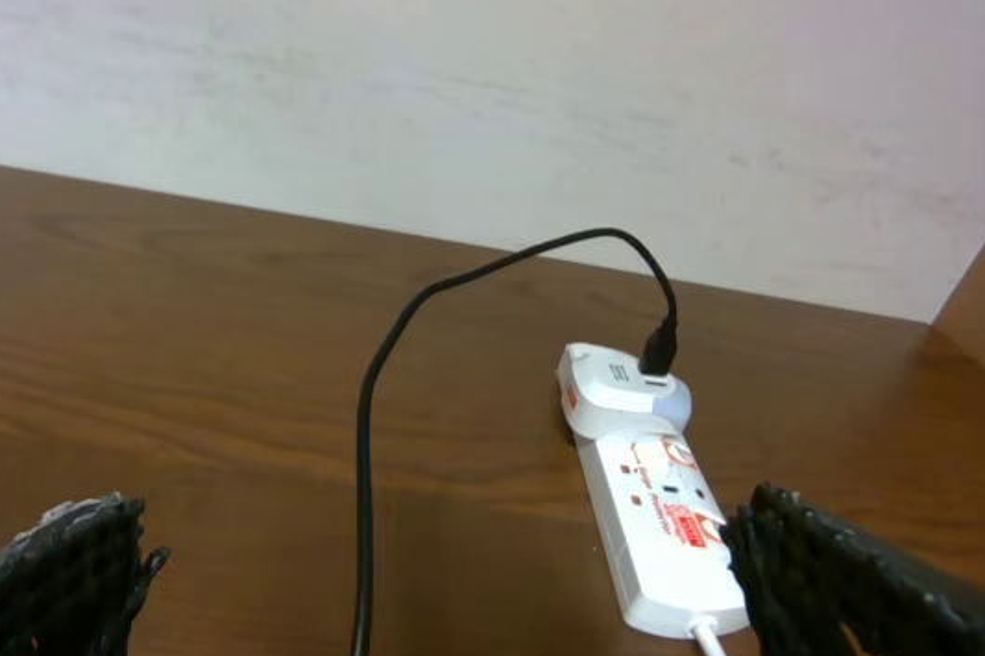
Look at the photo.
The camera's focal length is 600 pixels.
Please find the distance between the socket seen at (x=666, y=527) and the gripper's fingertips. about 24.0 cm
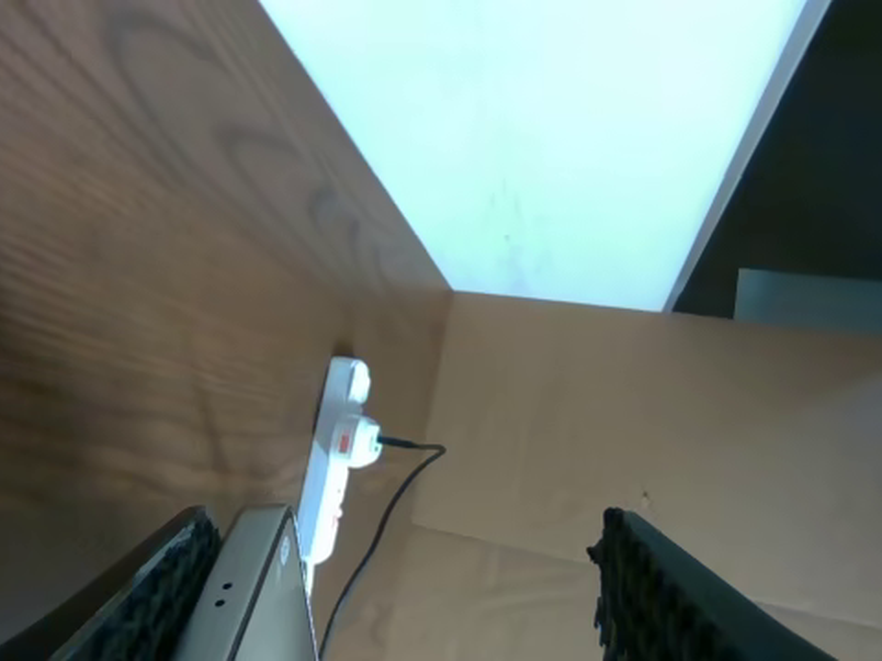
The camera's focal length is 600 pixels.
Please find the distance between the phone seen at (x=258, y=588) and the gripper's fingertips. about 2.7 cm
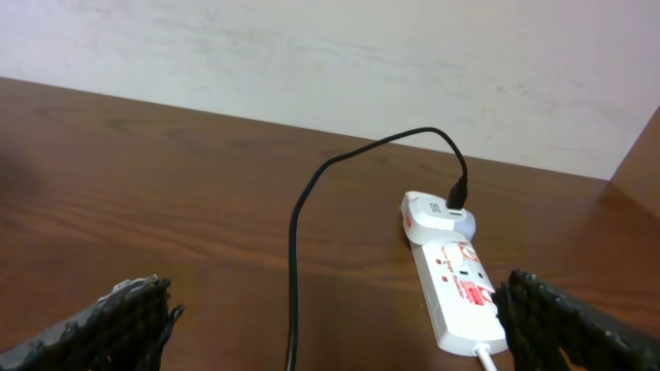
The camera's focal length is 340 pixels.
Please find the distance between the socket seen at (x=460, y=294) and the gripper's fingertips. about 23.9 cm
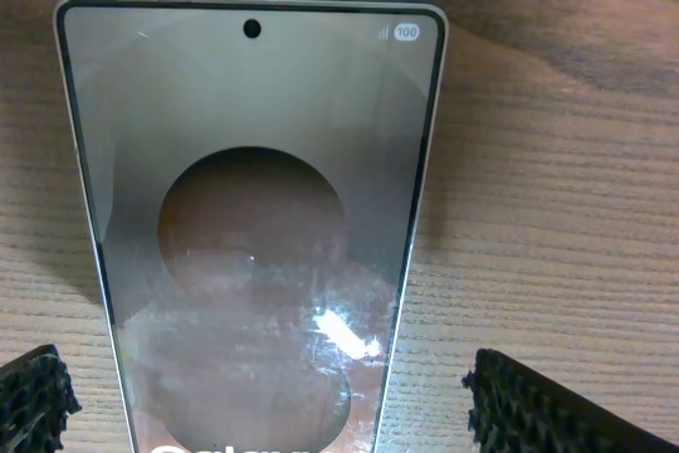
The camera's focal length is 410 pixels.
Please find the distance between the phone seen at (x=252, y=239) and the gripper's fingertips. about 3.1 cm
